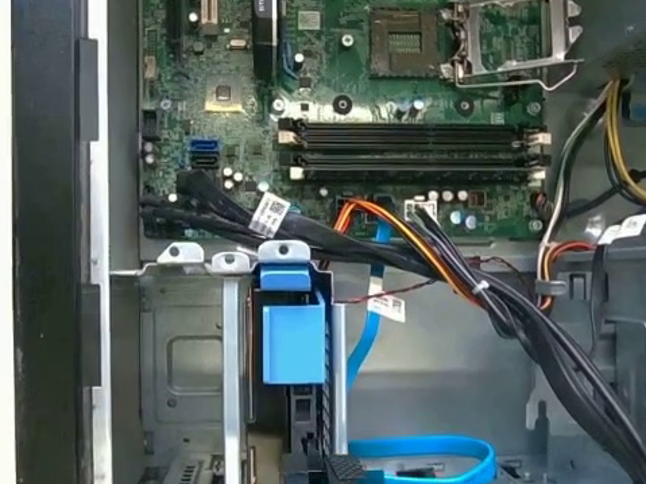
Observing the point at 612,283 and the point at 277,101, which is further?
the point at 277,101

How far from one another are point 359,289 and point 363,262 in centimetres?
2.3

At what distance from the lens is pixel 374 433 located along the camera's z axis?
1.103ft

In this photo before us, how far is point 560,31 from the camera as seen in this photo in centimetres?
32.1

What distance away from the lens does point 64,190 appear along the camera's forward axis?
6.06 inches

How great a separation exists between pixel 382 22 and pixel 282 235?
162 mm

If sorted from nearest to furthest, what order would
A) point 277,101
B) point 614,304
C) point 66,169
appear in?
point 66,169 < point 614,304 < point 277,101

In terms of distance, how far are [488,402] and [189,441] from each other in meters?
0.192

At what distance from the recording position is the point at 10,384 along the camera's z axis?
0.311 metres

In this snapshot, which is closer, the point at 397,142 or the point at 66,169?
the point at 66,169

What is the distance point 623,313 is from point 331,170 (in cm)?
16.4

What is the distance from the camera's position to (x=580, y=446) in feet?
1.006

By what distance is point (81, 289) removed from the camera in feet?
0.510

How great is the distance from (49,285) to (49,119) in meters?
0.049

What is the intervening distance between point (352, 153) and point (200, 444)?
19.9cm

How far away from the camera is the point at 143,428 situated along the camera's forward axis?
1.021 feet

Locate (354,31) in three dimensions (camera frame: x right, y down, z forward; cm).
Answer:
(1.8, -12.7, 33.2)

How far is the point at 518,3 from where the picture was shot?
34.3 cm

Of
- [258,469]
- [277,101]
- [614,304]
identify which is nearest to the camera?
[258,469]

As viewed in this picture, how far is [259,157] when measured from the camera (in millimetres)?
318

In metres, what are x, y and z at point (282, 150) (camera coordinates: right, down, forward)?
(-0.024, -0.054, 0.318)

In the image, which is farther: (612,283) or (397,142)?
(397,142)

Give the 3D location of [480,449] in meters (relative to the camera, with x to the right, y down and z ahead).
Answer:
(0.059, 0.077, 0.198)
